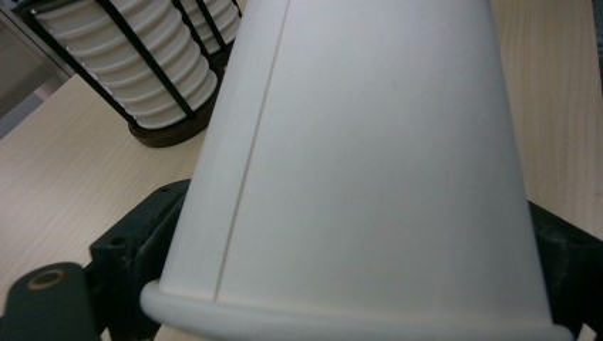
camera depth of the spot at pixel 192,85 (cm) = 25.9
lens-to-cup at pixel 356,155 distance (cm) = 5.8
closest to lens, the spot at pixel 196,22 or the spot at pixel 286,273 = spot at pixel 286,273
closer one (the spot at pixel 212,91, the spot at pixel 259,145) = spot at pixel 259,145
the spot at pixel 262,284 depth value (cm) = 5.4
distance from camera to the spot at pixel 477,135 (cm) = 6.2
